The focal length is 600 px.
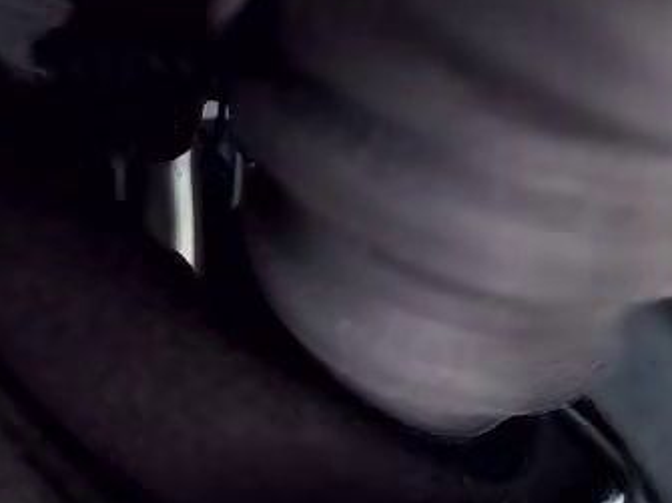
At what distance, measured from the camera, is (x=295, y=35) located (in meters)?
0.067

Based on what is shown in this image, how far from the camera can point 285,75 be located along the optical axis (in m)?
0.069

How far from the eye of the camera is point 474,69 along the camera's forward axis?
66 millimetres

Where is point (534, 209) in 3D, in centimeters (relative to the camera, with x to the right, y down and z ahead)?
(2.3, -0.4, 7.5)

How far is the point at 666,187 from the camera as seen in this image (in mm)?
70

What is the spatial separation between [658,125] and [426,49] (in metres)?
0.025

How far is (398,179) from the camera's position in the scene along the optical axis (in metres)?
0.069

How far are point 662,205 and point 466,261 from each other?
2.2 cm

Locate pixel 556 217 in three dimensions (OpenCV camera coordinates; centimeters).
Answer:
(2.5, -0.3, 7.4)

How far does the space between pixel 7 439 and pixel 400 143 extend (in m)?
0.059

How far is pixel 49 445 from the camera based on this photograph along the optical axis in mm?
72

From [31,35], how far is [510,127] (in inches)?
2.73

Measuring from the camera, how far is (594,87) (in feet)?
0.224

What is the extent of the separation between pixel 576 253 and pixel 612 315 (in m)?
0.011

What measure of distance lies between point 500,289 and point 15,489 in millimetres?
63

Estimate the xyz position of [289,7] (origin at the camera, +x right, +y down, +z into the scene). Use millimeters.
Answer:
(-5, -24, 67)

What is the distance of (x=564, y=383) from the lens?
0.254 feet

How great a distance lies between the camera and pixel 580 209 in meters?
0.073
